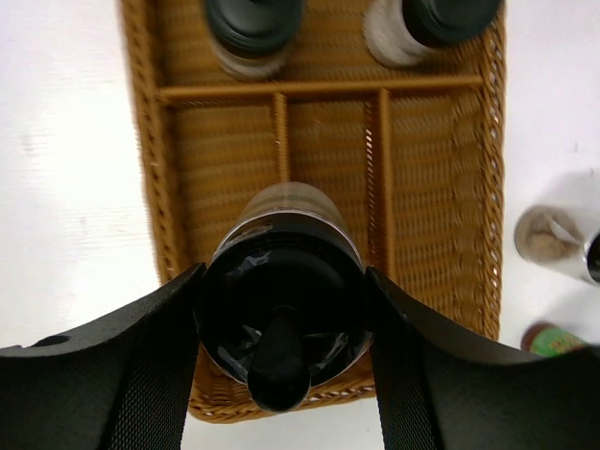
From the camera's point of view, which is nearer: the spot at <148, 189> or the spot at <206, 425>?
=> spot at <148, 189>
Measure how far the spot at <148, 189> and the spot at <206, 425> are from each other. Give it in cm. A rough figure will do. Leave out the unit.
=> 25
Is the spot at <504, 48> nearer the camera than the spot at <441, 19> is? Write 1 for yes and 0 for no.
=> 0
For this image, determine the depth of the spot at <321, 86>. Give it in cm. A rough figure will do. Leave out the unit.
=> 28
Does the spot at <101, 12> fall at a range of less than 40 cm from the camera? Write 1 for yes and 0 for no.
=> 1
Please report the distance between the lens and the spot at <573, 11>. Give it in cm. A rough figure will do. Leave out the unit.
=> 37
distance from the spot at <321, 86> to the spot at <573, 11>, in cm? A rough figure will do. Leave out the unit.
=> 29
